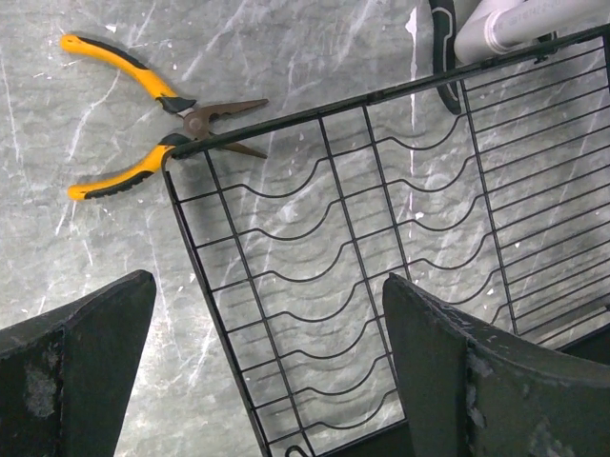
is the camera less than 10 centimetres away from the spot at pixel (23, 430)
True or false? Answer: true
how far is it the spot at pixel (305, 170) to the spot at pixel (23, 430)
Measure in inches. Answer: 11 inches
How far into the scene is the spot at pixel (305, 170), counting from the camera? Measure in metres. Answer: 0.34 metres
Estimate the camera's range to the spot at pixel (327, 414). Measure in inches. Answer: 15 inches
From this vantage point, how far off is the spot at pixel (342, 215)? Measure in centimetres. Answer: 36 centimetres
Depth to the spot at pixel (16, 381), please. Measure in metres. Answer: 0.07 metres
